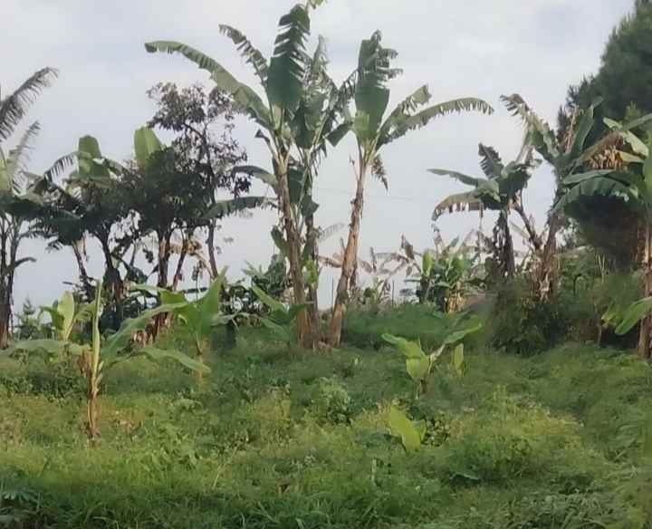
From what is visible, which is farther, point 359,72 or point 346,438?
point 359,72

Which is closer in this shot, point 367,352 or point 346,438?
point 346,438

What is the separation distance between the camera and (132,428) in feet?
22.1

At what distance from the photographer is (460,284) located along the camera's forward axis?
14.5 meters

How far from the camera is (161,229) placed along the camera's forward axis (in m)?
11.6

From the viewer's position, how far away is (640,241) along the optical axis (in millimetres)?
10445

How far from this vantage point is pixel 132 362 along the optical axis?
9258 mm

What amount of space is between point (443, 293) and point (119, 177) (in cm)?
623

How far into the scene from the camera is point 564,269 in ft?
42.9

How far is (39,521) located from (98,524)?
34 cm

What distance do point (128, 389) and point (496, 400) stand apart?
11.6 ft

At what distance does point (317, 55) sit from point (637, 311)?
661 cm

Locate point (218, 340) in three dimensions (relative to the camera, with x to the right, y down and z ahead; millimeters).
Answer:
(-1480, 1043, 11219)

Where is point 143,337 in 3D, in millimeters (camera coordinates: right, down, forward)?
(-2508, 1002, 11180)

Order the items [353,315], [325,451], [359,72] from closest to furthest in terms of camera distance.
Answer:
[325,451] → [359,72] → [353,315]

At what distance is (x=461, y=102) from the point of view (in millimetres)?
10617

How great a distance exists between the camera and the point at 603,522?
3.64 meters

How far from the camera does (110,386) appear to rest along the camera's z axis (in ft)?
26.8

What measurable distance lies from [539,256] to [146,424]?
21.5 ft

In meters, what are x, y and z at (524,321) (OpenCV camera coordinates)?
(2.64, 0.75, 10.81)

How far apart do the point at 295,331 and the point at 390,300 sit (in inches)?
183

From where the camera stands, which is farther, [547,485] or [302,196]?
[302,196]

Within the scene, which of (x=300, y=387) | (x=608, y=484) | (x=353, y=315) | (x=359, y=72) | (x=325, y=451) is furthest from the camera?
(x=353, y=315)
